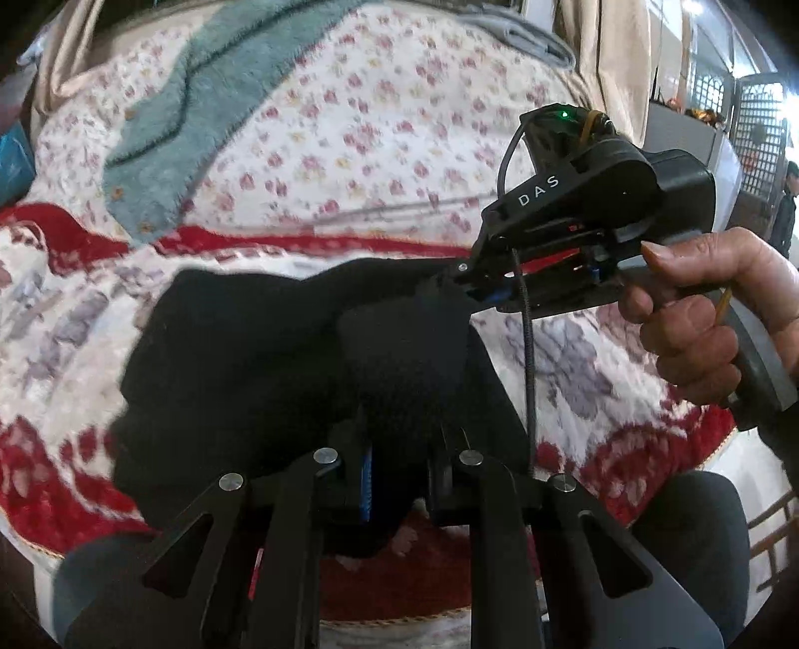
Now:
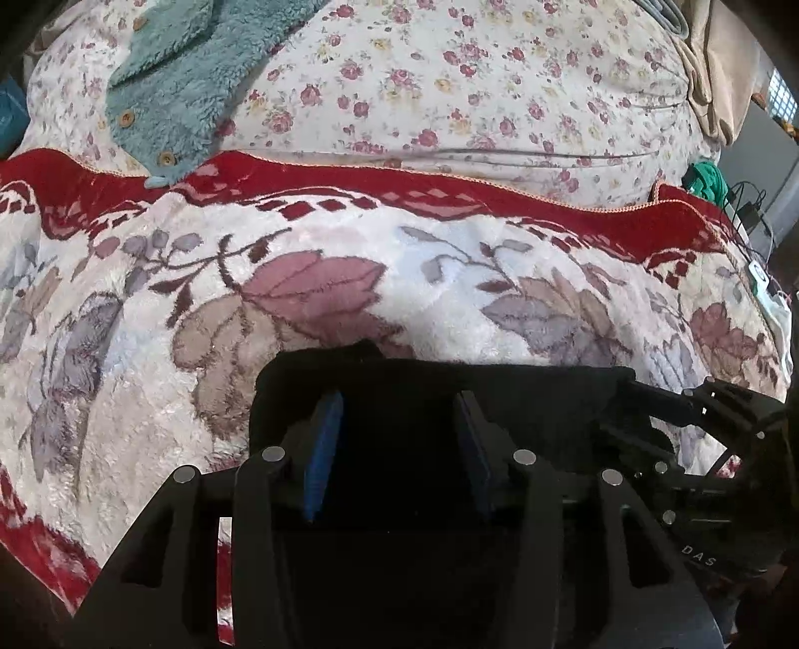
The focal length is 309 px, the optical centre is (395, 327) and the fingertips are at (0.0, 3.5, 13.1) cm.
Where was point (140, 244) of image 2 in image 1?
[124, 271]
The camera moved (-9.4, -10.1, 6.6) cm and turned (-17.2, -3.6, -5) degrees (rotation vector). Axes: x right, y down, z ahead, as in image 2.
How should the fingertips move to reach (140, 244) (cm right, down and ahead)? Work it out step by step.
Same point in image 1: (124, 271)
Lens distortion: too large to triangulate
Depth by eye ≈ 16.9 cm
Right of the camera ≈ -19.5 cm
Down from the camera ≈ -6.3 cm
From the fingertips = (right, down, depth) − fingertips = (-19.5, -6.3, 16.9) − (0.0, 3.5, 13.1) = (-19.5, -9.8, 3.8) cm
Is that point where the fingertips would close? no
